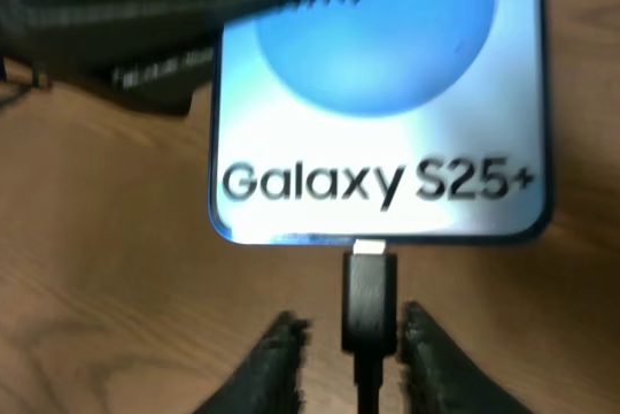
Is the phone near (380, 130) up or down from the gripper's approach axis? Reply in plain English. Go up.
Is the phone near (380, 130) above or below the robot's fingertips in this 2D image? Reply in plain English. In the 2D image, the phone near (380, 130) is above the robot's fingertips.
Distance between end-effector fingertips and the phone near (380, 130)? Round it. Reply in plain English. 2 in away.
